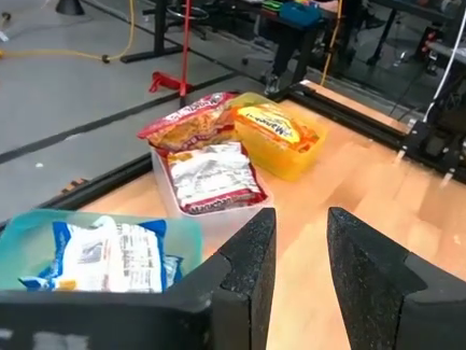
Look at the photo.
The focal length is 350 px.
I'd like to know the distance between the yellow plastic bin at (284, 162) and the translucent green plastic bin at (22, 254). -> About 37.5 centimetres
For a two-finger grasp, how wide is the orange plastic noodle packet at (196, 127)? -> About 5.7 centimetres
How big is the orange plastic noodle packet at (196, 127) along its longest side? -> About 12.3 centimetres
